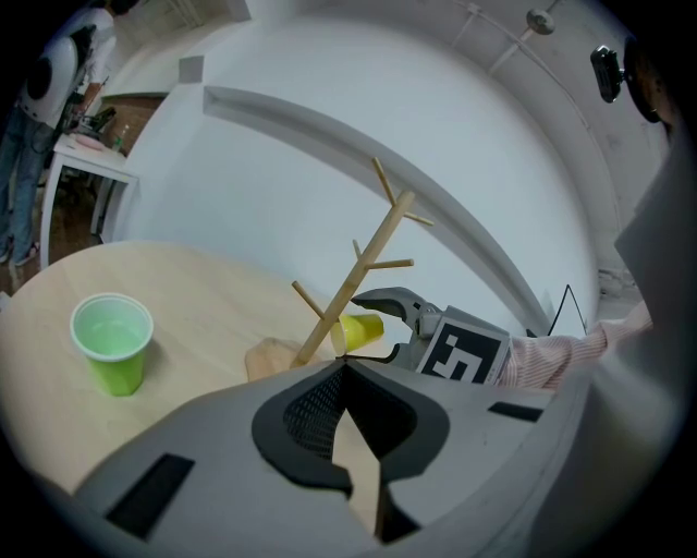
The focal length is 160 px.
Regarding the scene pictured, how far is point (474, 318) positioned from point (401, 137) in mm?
847

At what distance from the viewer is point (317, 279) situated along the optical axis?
0.832m

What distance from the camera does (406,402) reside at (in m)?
0.056

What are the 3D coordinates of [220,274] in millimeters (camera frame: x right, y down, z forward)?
(-345, -5, 393)

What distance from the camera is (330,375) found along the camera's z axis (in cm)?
8.5

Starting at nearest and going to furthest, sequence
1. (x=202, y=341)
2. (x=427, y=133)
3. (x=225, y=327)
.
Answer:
1. (x=202, y=341)
2. (x=225, y=327)
3. (x=427, y=133)

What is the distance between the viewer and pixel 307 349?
236mm

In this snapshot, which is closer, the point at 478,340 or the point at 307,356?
the point at 478,340

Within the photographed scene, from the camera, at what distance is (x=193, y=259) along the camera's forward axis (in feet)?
1.159

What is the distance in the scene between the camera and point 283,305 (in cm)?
46.1

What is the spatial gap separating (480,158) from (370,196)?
0.661 meters

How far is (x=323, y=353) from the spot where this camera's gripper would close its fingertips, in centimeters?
28.1

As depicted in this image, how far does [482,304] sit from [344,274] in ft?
3.082

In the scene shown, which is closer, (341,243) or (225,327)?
(225,327)

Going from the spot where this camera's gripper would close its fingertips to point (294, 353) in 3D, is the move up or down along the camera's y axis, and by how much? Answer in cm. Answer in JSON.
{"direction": "down", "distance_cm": 9.3}

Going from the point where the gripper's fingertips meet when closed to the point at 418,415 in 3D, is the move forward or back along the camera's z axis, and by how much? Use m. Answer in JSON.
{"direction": "back", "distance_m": 0.063}

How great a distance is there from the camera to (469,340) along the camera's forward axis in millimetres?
108

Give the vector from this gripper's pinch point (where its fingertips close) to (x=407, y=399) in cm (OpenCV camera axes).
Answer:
(1.9, -0.1, -5.2)

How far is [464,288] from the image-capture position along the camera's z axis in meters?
0.871

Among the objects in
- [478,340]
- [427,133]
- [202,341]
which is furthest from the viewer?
[427,133]

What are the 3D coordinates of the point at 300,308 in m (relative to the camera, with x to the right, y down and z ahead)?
(-0.143, 0.106, 0.508)

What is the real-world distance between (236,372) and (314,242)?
694mm

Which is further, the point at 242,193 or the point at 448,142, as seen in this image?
the point at 242,193

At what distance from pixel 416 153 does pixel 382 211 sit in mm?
328

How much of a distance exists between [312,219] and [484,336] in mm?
816

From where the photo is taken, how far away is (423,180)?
682mm

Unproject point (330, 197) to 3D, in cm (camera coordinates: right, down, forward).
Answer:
(-7.3, -39.7, 78.5)
